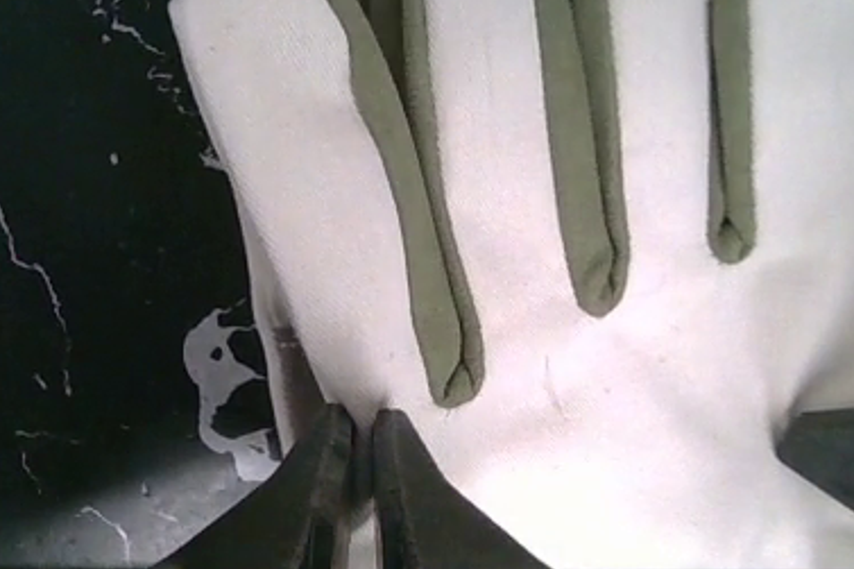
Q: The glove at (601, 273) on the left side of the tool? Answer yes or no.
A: No
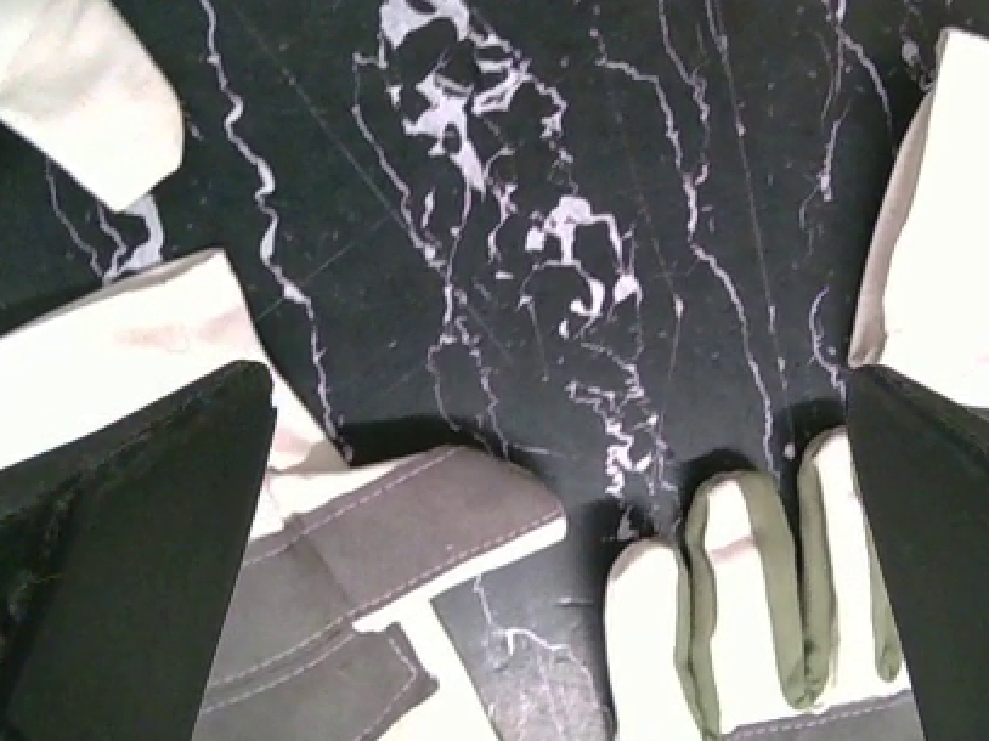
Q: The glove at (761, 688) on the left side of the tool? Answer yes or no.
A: No
